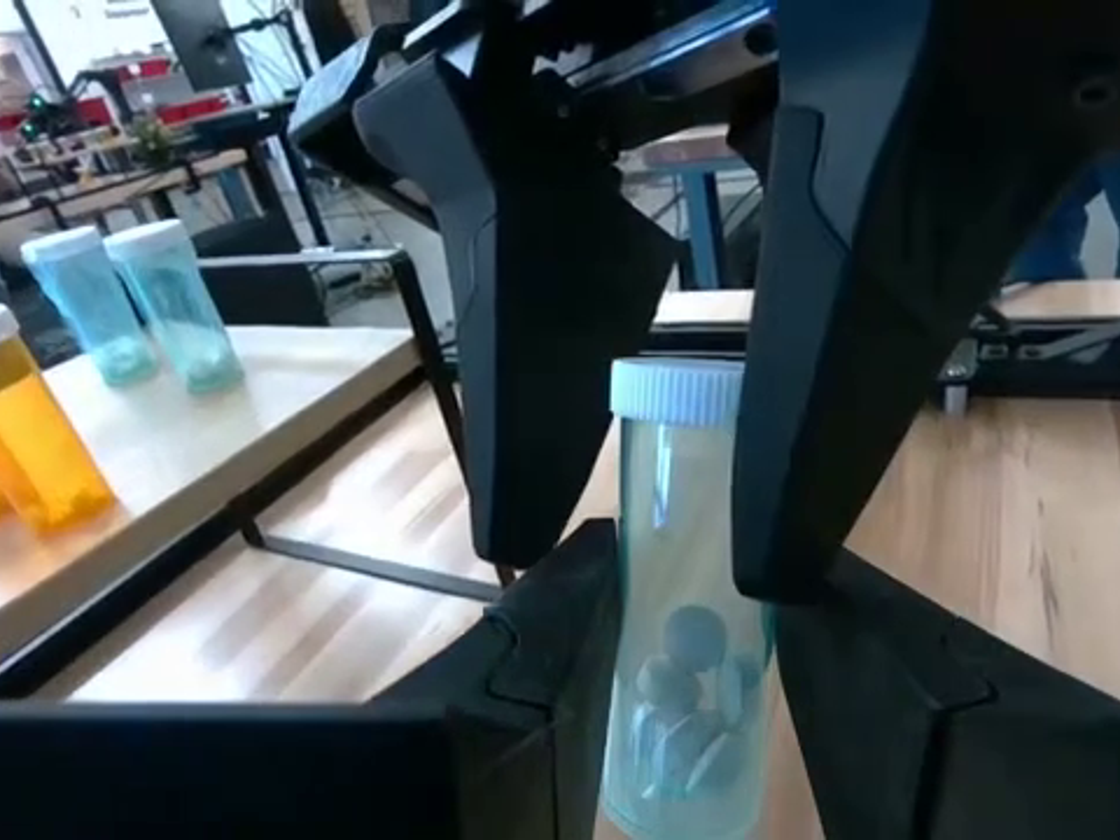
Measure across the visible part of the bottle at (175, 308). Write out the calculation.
Real size ≈ 2.4 cm
Edges: (149, 323), (207, 291)
Size in the image = √((207 − 149)² + (323 − 291)²) = 66 px
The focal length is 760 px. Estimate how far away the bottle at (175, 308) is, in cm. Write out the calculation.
Depth = focal length × real size / size in the image = 760 × 2.4 / 66 = 27.6 cm
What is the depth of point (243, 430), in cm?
25.6
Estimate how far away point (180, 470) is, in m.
0.24
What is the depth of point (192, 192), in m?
3.41
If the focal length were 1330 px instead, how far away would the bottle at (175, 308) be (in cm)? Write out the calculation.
Depth = focal length × real size / size in the image = 1330 × 2.4 / 66 = 48.4 cm
